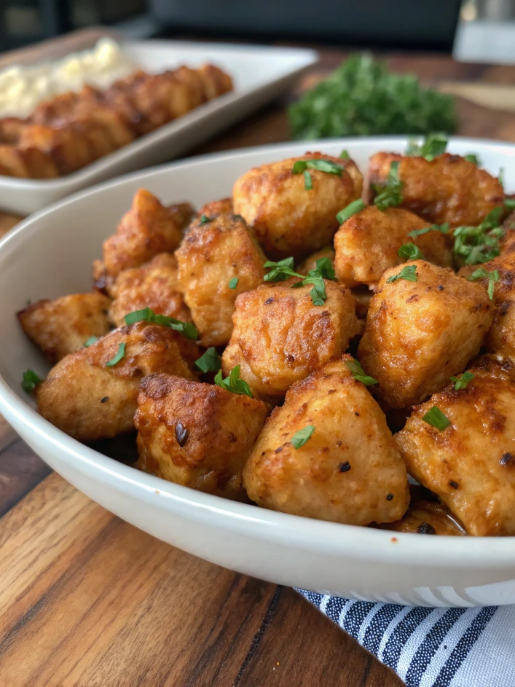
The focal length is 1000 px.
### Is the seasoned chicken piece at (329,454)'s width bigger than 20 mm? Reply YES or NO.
YES

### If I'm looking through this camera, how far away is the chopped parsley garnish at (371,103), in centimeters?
56.2

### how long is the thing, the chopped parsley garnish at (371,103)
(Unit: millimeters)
92

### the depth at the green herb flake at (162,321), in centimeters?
31.7

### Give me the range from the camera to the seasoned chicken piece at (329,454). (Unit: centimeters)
26.1

